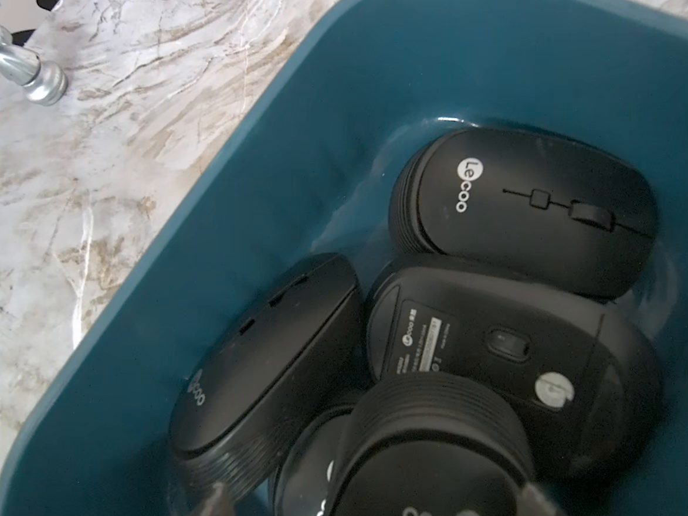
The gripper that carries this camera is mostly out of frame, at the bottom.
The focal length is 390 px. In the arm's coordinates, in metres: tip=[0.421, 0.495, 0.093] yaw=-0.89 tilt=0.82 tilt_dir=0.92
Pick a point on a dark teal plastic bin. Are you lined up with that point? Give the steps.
Dark teal plastic bin: at (552, 44)
Where the gripper would land if lowered vertically: (419, 478)
Error right in the picture ~ 0.056 m
Error up in the picture ~ 0.127 m
Picture right, in the arm's axes = (cos(yaw), sin(yaw)) = (cos(-0.89), sin(-0.89)) = (0.629, -0.777)
Picture up, in the arm's axes = (-sin(yaw), cos(yaw)) = (0.777, 0.629)
Move = error right * picture right + error up * picture up = 0.056 * (0.629, -0.777) + 0.127 * (0.777, 0.629) = (0.134, 0.036) m
New position = tip + move = (0.421, 0.495) + (0.134, 0.036) = (0.555, 0.531) m
Length of the move = sqrt(0.134**2 + 0.036**2) = 0.139 m
Lined up (within 0.02 m)? 0.139 >= 0.02, so no
